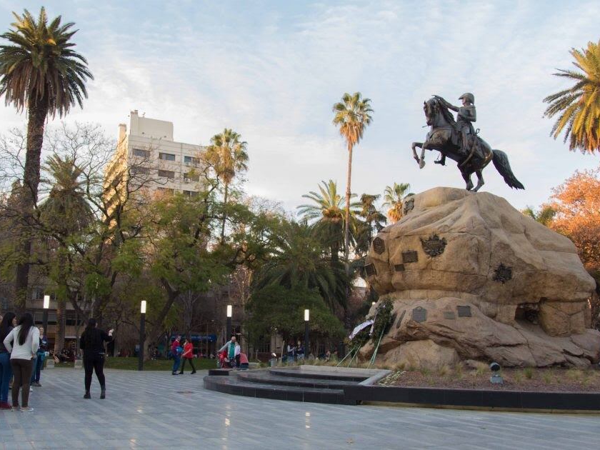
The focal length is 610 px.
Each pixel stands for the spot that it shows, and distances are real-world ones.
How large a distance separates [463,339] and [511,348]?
1.61 meters

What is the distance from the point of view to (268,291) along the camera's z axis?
132ft

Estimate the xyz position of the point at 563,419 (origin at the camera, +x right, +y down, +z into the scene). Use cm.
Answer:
(465, 345, 1111)

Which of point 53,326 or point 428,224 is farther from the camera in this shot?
point 53,326

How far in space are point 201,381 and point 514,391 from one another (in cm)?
1213

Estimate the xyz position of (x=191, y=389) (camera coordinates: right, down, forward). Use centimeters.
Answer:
(-302, 459, 1689)

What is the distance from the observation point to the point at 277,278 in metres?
41.8

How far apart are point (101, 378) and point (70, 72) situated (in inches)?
915

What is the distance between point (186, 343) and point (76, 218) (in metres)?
8.62

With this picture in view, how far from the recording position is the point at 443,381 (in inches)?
550

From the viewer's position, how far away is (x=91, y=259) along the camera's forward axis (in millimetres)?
29310

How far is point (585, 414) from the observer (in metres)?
12.0

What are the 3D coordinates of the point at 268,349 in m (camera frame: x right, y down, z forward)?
(-3.61, 14.08, 68.97)

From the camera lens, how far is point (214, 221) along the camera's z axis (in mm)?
34162

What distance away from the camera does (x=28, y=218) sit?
28.2m

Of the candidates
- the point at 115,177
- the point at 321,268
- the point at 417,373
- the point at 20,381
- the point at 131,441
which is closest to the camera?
the point at 131,441

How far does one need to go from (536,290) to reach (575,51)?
59.0 feet

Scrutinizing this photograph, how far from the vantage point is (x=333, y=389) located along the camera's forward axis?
1449 cm

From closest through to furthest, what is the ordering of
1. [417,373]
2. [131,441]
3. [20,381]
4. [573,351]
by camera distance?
[131,441] → [20,381] → [417,373] → [573,351]

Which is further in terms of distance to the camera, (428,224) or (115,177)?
(115,177)

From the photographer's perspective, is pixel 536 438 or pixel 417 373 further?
pixel 417 373

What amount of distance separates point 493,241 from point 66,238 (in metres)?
19.3

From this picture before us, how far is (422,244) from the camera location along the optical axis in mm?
18242
